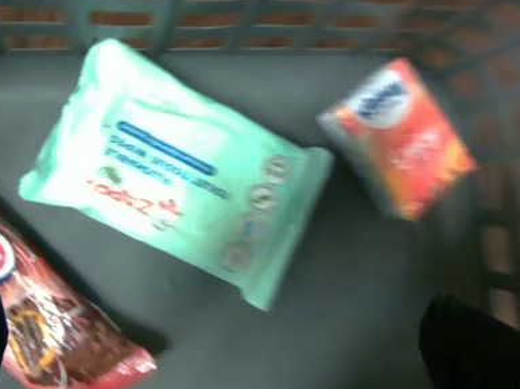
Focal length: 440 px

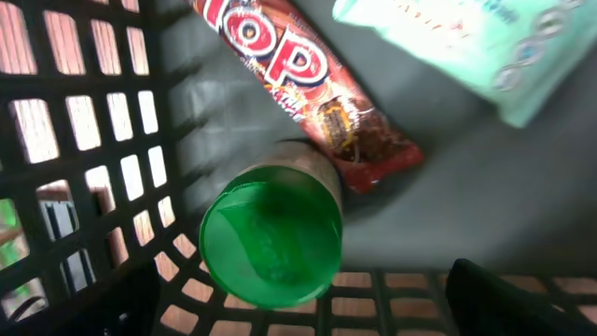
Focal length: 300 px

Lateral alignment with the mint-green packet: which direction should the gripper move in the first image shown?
left

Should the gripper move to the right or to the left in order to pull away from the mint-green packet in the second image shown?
left

